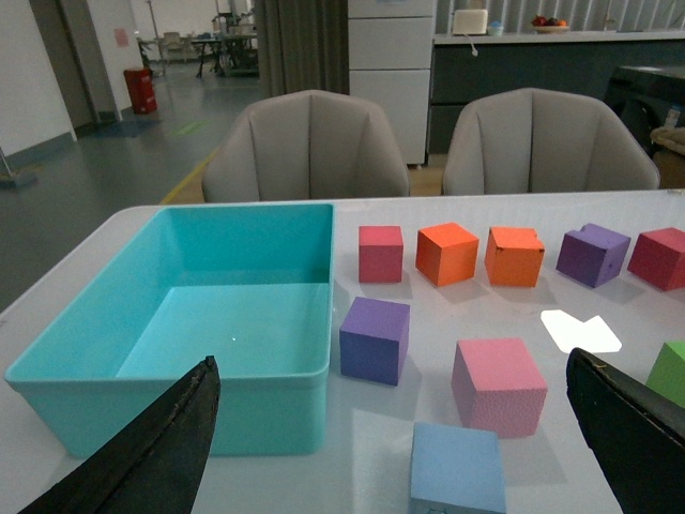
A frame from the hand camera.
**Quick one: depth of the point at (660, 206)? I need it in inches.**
Its depth is about 31 inches.

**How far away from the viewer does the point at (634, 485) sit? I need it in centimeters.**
Its depth is about 8 centimeters.

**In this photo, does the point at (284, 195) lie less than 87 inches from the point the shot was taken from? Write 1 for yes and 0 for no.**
1

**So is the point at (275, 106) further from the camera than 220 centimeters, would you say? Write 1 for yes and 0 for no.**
0

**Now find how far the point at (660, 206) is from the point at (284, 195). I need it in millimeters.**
It comes to 793 millimeters.

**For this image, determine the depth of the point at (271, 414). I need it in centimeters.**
The depth is 32 centimeters.

